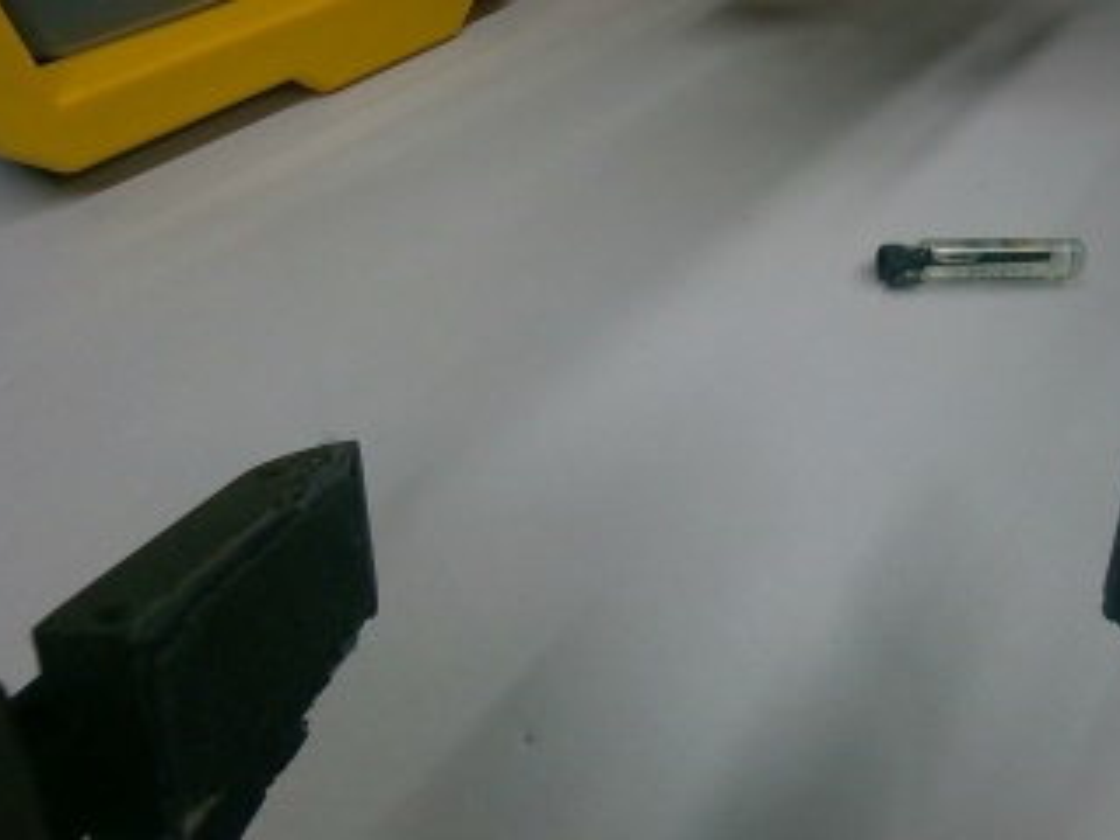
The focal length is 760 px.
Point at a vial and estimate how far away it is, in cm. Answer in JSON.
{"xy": [943, 260], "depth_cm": 18.3}
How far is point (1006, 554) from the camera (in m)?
0.15
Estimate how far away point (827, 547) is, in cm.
14.5
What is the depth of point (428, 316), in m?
0.17
